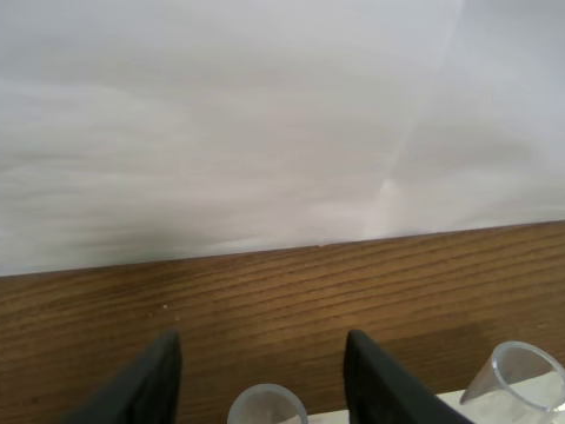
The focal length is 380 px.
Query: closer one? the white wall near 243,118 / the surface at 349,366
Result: The surface at 349,366
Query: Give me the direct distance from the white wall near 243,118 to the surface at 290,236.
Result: 9.9 cm
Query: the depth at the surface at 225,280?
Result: 26.1 cm
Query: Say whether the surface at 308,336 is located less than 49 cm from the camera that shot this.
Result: Yes
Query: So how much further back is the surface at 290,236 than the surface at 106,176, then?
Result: 6.1 cm
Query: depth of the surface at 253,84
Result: 19.7 cm
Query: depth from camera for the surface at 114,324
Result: 22.8 cm
